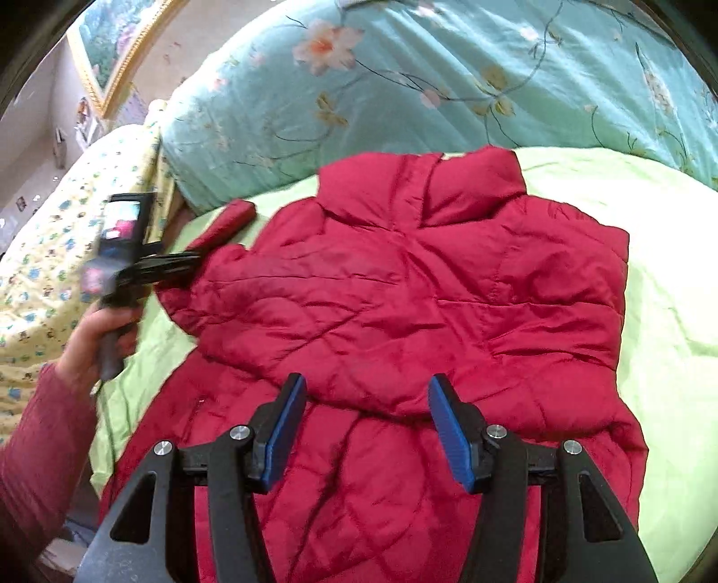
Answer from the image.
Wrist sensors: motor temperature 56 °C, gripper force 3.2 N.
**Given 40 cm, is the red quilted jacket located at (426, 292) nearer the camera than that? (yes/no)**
Yes.

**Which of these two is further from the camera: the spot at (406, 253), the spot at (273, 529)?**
spot at (406, 253)

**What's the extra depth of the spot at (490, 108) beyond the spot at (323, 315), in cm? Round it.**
6

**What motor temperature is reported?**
56 °C

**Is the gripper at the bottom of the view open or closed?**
It is open.

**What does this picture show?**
A red quilted jacket lies on a light green sheet in front of a robot gripper, while a person's hand at the left holds a dark handheld device with a gripper near one sleeve.

